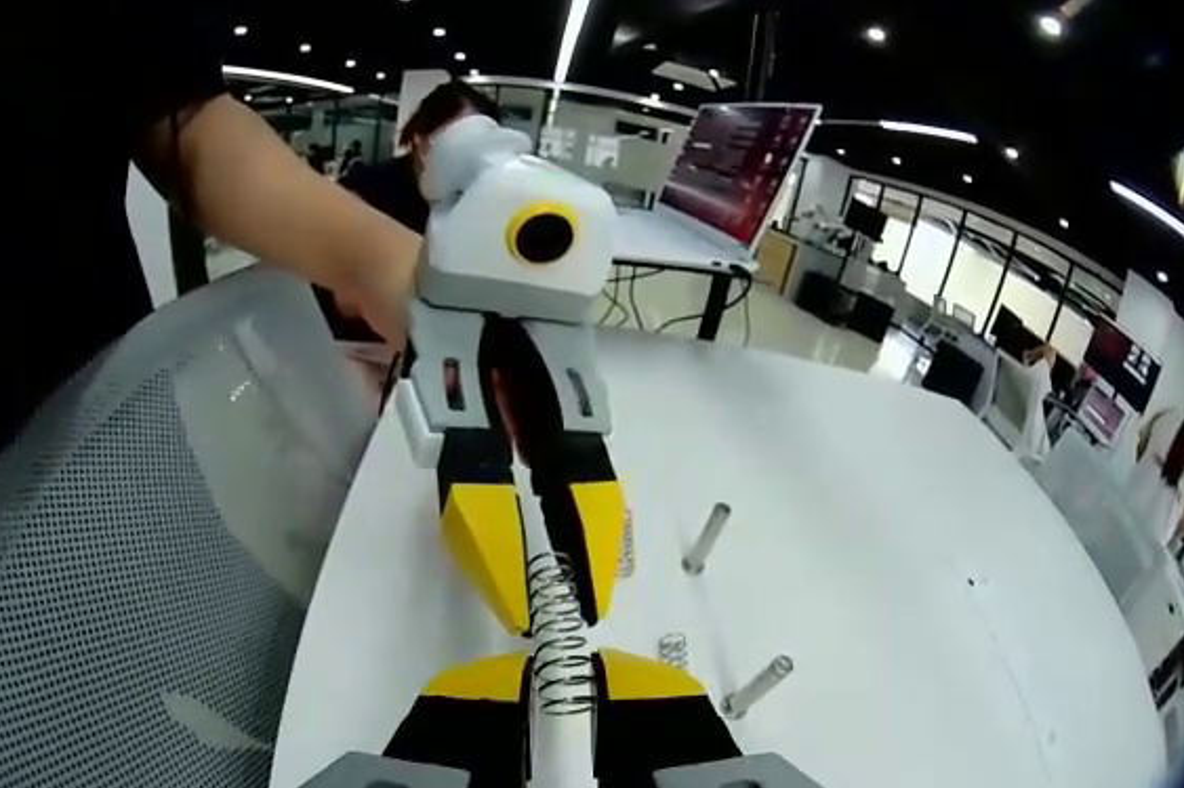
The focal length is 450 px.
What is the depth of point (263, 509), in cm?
24.2
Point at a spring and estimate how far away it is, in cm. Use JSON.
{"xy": [564, 669], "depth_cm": 11.5}
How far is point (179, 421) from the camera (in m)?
0.189
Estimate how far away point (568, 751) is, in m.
0.186
